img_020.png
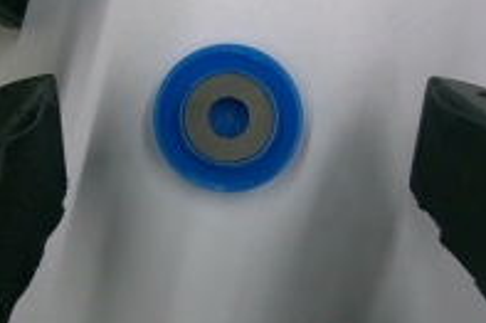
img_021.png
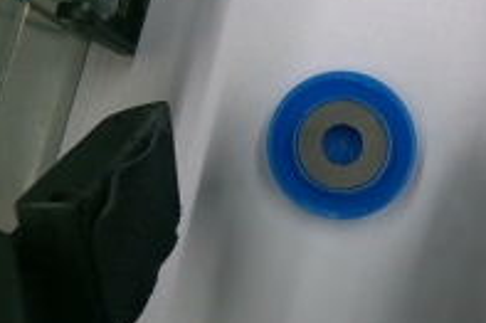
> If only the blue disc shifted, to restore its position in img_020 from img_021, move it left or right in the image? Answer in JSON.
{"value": "left"}
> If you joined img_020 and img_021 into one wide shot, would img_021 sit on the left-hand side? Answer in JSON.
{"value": "yes"}
